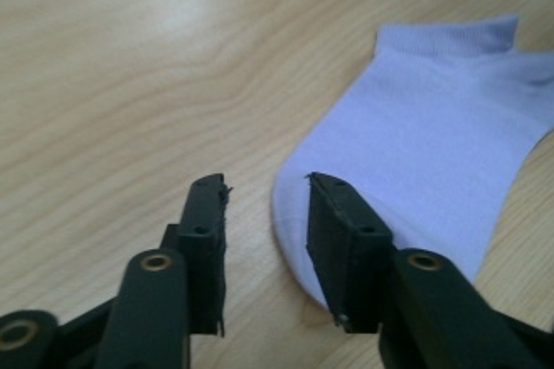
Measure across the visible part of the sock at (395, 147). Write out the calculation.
True size ≈ 8.1 cm
Edges: (331, 109), (500, 210)
Size in the image = √((500 − 331)² + (210 − 109)²) = 197 px
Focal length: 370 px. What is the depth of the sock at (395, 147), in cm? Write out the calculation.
Distance = focal length × true size ÷ size in the image = 370 × 8.1 ÷ 197 = 15.2 cm
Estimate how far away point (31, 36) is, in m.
0.183
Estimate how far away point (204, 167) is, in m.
0.153
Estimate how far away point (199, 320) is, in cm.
7.9
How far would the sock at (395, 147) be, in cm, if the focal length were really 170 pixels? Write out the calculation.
Distance = focal length × true size ÷ size in the image = 170 × 8.1 ÷ 197 = 7.0 cm
